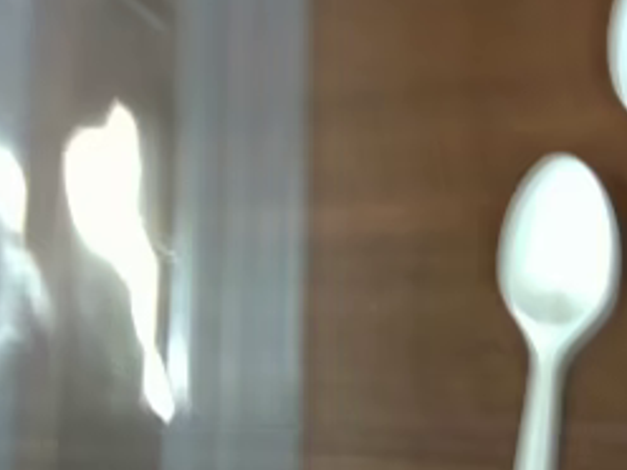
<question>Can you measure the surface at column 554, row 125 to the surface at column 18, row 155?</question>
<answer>23.4 centimetres</answer>
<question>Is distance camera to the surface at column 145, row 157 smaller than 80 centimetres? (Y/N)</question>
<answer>Y</answer>
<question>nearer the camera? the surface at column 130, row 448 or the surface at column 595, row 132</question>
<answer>the surface at column 595, row 132</answer>
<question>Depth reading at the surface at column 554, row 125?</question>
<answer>28.9 centimetres</answer>
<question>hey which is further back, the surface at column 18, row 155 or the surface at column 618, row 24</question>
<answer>the surface at column 18, row 155</answer>
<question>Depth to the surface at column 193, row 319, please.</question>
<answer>33.0 centimetres</answer>
